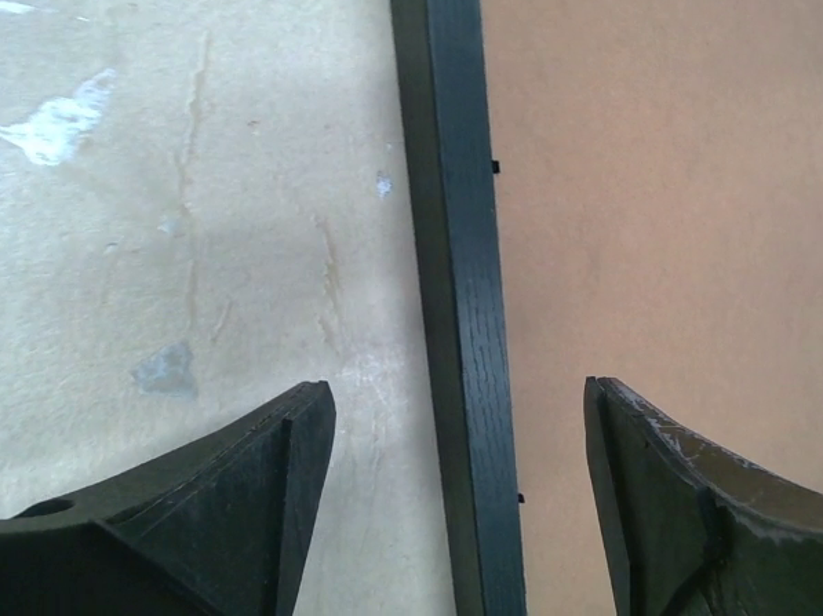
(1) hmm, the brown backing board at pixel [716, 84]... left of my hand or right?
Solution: right
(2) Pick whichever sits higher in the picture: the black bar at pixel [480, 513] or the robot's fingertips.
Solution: the robot's fingertips
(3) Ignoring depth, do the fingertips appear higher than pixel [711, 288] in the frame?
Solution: no
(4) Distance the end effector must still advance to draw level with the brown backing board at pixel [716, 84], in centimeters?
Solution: 14.5 centimeters
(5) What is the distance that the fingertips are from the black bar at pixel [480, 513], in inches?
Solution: 3.0 inches
